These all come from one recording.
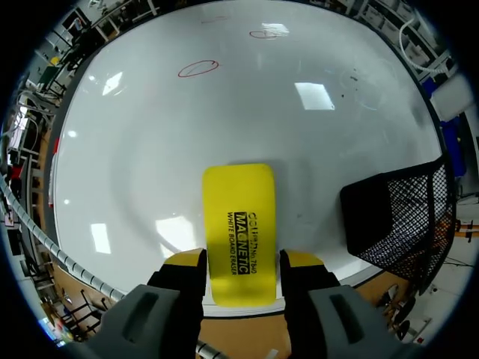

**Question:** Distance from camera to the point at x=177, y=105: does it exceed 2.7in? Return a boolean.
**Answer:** True

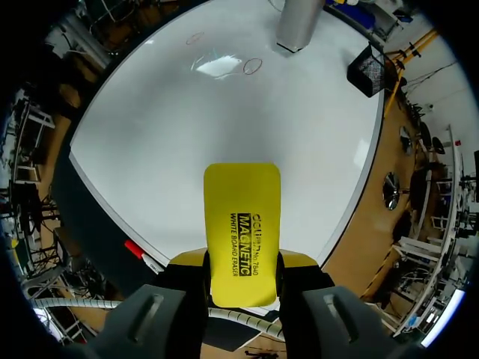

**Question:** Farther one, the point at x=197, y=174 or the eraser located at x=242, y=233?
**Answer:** The point at x=197, y=174

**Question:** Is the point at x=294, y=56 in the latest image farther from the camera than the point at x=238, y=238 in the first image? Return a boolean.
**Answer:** True

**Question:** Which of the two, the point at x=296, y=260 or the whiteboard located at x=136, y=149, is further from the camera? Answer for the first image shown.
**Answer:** The whiteboard located at x=136, y=149

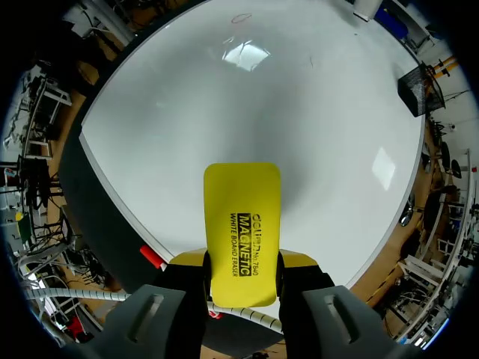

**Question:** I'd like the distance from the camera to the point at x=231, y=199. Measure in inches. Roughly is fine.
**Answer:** 4in

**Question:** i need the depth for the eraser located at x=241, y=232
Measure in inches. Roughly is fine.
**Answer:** 3in

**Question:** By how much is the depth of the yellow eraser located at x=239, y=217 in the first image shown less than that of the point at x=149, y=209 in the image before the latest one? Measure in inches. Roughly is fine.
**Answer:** 4in

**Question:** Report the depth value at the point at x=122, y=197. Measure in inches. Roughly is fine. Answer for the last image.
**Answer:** 7in

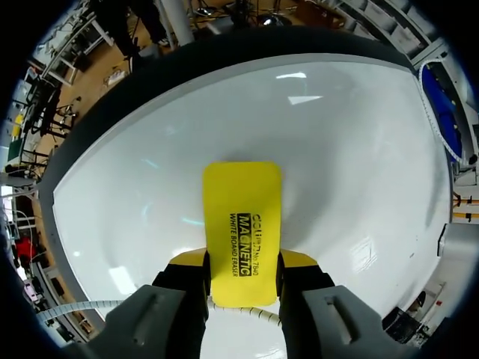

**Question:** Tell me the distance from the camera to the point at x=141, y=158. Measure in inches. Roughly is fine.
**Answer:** 5in

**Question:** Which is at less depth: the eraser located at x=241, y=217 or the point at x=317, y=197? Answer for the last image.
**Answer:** The eraser located at x=241, y=217

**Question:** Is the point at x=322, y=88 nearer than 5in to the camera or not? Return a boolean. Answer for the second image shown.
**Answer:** False

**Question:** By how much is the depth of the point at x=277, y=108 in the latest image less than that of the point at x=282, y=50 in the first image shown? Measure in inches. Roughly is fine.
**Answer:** 1in

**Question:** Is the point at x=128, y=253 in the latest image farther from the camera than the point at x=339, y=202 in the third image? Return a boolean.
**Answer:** False

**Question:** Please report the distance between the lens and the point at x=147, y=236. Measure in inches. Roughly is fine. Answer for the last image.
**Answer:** 5in

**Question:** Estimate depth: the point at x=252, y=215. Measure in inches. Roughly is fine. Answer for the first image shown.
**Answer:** 4in

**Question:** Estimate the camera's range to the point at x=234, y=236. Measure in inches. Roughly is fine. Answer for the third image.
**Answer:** 3in

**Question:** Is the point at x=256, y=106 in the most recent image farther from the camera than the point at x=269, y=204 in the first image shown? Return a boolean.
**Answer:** True

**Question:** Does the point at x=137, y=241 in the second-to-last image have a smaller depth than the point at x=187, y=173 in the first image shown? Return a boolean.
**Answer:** False

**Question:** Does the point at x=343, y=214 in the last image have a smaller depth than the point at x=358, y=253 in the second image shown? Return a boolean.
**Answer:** True

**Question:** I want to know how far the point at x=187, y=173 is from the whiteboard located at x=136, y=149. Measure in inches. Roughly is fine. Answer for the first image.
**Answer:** 3in

